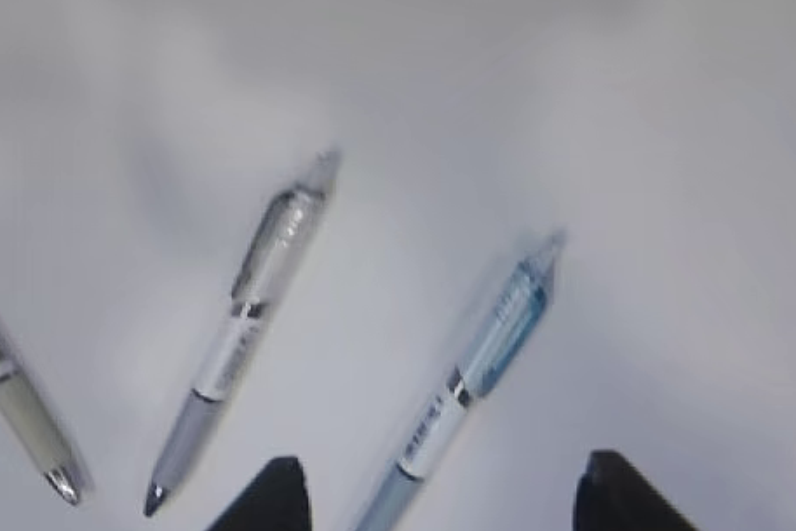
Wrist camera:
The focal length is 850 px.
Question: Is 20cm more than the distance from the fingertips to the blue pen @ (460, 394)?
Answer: Yes

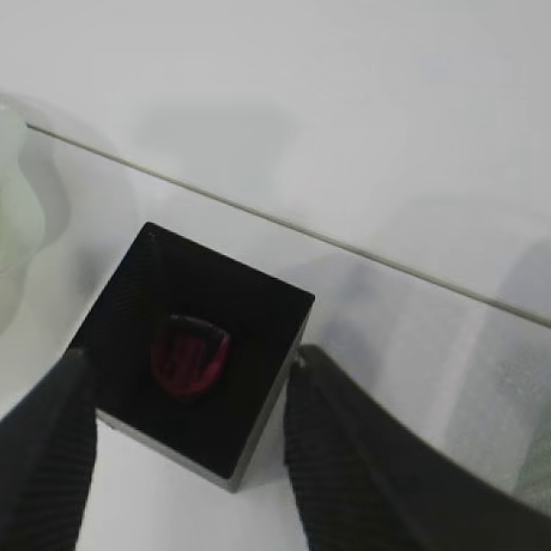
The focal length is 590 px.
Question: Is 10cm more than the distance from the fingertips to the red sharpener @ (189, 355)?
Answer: No

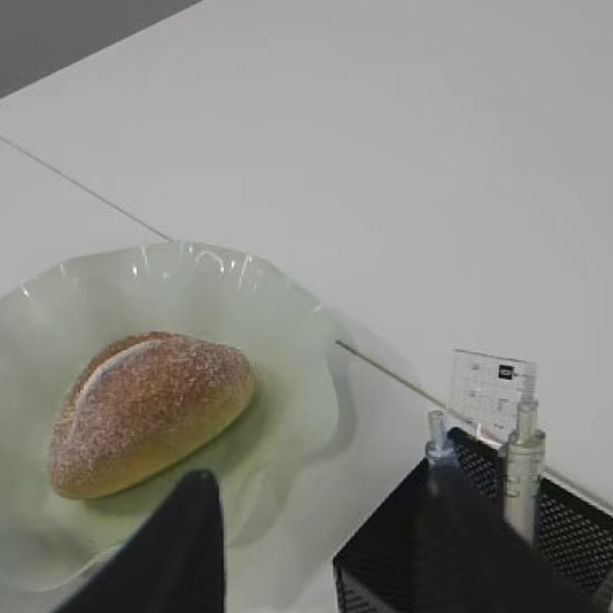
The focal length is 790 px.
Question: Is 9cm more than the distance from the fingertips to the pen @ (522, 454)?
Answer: No

